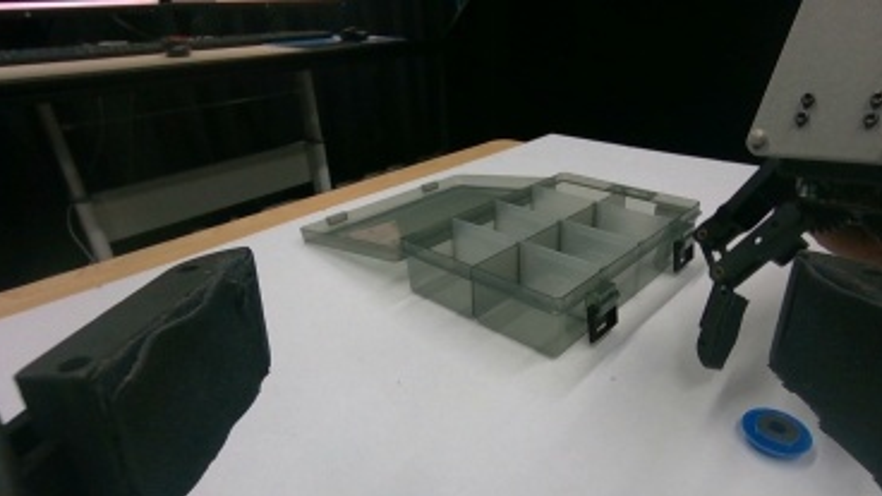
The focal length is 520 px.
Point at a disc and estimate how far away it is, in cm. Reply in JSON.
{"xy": [777, 432], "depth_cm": 24.0}
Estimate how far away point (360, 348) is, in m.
0.316
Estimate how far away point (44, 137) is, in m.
1.403
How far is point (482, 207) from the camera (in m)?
0.403
